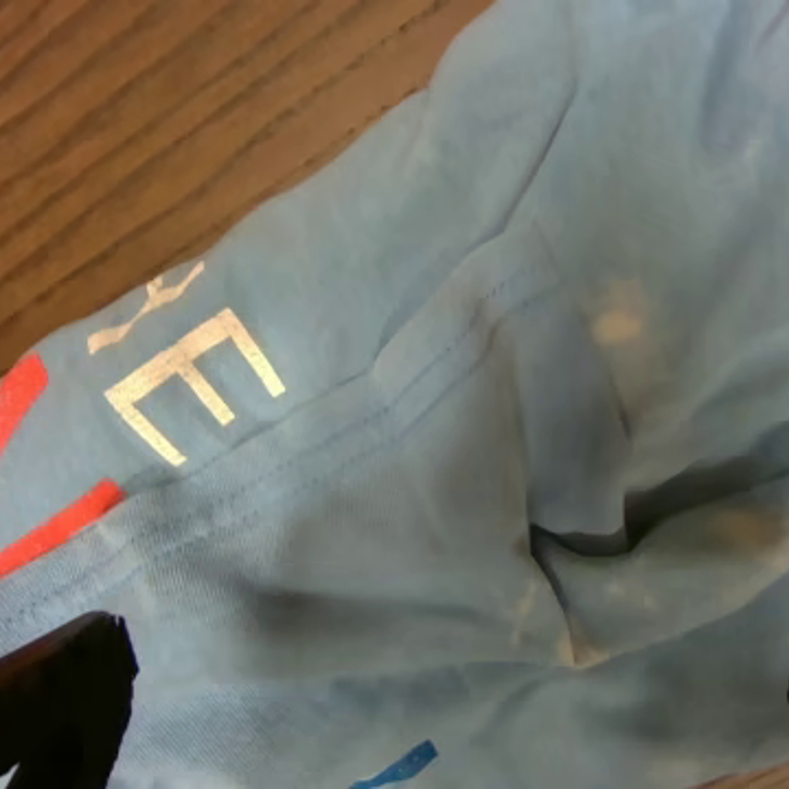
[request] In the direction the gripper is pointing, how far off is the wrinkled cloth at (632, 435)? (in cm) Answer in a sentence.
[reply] In the pointing direction, the distance still to close between the jaws and the wrinkled cloth at (632, 435) is 7.0 centimeters.
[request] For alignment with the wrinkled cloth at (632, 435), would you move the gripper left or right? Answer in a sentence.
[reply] Relative to the end effector, the wrinkled cloth at (632, 435) falls on the right.
